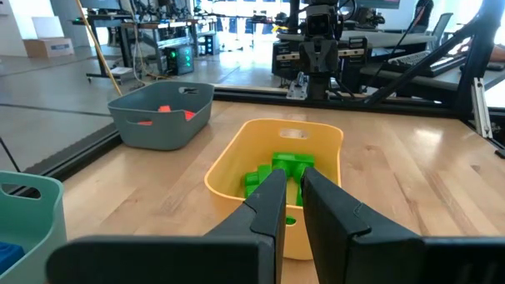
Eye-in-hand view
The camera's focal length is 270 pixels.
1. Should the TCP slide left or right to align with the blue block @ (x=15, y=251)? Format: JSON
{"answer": "left"}
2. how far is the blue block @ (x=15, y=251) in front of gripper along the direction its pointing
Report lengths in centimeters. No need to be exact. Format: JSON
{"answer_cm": 10}
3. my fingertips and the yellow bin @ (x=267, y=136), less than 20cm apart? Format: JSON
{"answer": false}
